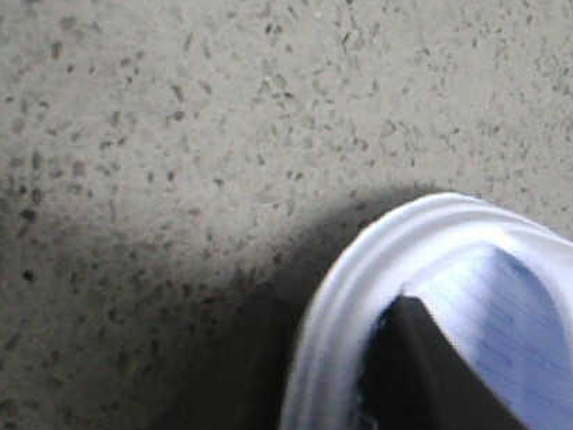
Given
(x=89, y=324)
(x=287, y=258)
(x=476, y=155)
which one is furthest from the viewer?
(x=476, y=155)

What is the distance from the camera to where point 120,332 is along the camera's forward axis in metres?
0.118

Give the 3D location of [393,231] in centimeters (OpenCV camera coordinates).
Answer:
(2.1, 0.3, 13.3)

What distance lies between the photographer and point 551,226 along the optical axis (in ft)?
0.599

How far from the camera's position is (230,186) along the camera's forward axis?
0.130m

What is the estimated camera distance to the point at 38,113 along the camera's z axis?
0.111 metres

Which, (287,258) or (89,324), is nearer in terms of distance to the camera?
(89,324)

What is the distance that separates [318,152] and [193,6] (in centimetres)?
3.8

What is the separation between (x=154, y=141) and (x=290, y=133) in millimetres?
29

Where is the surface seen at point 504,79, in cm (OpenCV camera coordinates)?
(5.7, -3.5, 17.5)

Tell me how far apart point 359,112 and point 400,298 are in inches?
1.84

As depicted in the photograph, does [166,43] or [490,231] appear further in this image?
[490,231]

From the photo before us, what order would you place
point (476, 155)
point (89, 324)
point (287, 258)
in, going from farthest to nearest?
point (476, 155) → point (287, 258) → point (89, 324)

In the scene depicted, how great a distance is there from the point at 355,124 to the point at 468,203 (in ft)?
0.098

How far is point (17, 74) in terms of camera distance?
11.0cm

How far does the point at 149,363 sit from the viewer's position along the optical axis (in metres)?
0.120

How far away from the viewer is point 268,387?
108mm

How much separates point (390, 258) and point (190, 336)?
0.038 meters

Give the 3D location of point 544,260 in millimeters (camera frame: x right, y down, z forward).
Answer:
(56, 10, 150)

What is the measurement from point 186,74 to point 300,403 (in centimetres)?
6.0

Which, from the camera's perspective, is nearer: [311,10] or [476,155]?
[311,10]

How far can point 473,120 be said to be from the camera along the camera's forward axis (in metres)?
0.168

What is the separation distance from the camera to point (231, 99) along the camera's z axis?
130mm
